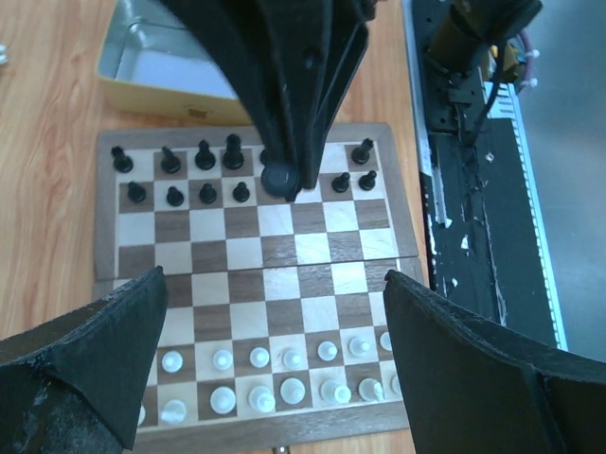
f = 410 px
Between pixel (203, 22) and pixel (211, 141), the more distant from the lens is pixel (211, 141).
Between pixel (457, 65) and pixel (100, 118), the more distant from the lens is pixel (457, 65).
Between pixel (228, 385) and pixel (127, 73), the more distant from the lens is pixel (127, 73).
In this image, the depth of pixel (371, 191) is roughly 40.0 cm.
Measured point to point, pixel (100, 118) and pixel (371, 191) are 28.1 cm apart.
